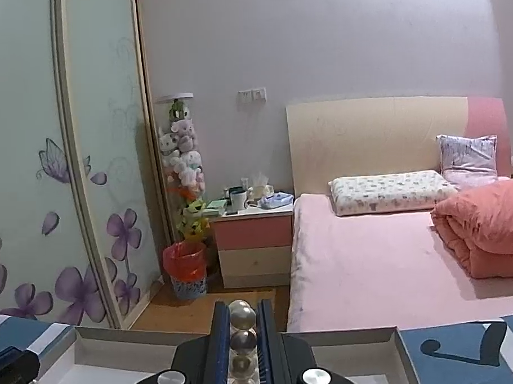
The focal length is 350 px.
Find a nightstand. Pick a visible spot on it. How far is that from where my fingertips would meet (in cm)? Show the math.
Where the fingertips would meet: pixel (245, 320), depth ≈ 12.9 cm
Nightstand: pixel (254, 241), depth ≈ 191.8 cm
Ahead = object depth - fingertip depth = 191.8 - 12.9 = 178.9 cm
Right of the fingertips ≈ 6.2 cm
Down from the fingertips ≈ 5.5 cm
Distance = sqrt(ahead^2 + right^2 + down^2) = sqrt(178.9^2 + 6.2^2 + 5.5^2) = 179.1 cm
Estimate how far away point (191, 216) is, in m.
2.054
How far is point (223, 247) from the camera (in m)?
1.969
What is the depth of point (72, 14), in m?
1.316
